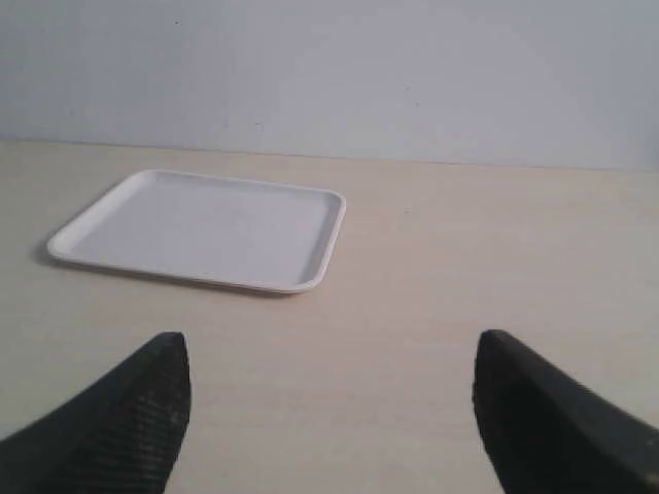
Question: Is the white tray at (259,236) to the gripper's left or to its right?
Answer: left

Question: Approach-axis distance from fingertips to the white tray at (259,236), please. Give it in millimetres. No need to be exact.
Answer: 381

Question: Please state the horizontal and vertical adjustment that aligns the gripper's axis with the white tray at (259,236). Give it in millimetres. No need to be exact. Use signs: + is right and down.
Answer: [-67, 114]

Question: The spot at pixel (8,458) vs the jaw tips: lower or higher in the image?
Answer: lower

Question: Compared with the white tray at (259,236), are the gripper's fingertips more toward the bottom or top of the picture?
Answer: bottom

